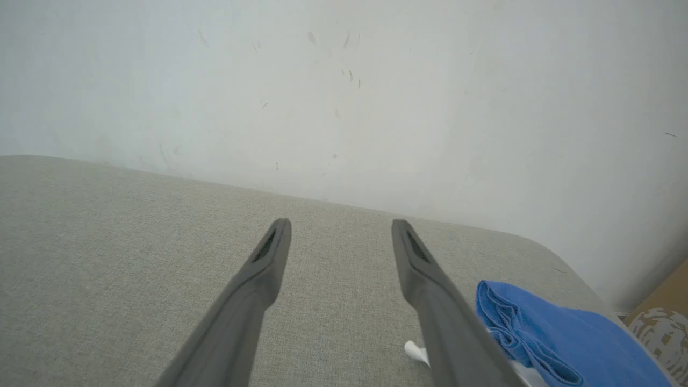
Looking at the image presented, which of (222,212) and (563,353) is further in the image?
(222,212)

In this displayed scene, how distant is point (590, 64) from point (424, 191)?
1.243ft

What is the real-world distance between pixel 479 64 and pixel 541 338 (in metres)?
0.45

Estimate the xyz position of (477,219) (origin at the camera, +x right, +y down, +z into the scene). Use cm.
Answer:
(32.0, 6.7, 62.6)

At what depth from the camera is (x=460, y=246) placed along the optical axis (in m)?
0.41

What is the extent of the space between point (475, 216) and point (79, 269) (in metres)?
0.68

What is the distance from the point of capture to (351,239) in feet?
1.20

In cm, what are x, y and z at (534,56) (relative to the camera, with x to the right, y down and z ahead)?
(34.1, -24.1, 46.0)

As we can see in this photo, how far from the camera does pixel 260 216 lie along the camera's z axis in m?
0.38

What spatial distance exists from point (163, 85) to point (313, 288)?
0.53 meters

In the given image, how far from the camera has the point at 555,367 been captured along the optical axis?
0.18 meters

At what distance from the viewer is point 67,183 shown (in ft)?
1.28

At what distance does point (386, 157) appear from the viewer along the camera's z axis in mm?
569

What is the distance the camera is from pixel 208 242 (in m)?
0.31

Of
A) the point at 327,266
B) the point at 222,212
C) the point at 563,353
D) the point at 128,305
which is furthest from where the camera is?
the point at 222,212

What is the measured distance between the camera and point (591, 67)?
1.507 feet

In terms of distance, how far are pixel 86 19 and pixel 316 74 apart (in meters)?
0.46

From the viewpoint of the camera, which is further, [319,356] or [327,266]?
[327,266]

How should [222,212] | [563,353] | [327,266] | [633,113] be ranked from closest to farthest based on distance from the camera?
[563,353] < [327,266] < [222,212] < [633,113]

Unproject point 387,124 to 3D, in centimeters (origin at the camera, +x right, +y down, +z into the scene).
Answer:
(9.0, -13.5, 53.7)

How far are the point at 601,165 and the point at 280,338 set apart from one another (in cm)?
70.4

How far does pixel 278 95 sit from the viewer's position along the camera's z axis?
1.724ft

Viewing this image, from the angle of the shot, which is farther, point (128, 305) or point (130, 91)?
point (130, 91)
